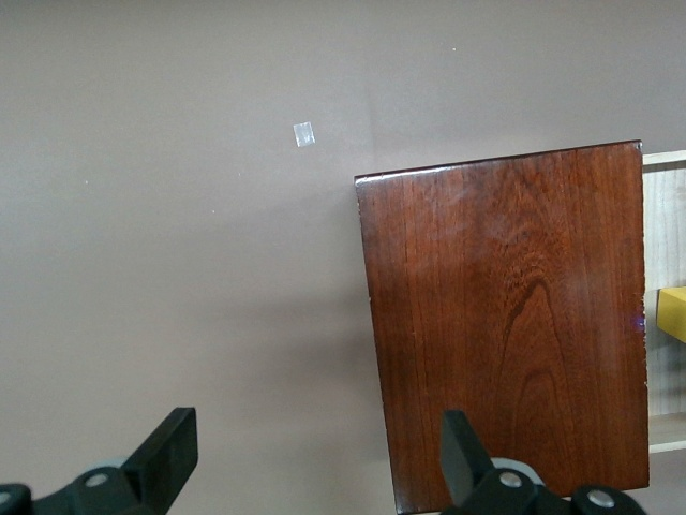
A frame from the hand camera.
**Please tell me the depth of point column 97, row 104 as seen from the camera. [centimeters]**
56.0 cm

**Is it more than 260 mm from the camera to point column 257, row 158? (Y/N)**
Y

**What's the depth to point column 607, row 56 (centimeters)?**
54.7 cm

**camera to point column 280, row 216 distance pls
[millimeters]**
581 mm

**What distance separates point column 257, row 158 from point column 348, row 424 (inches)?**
16.2 in

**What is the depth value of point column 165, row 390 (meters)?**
0.621 m

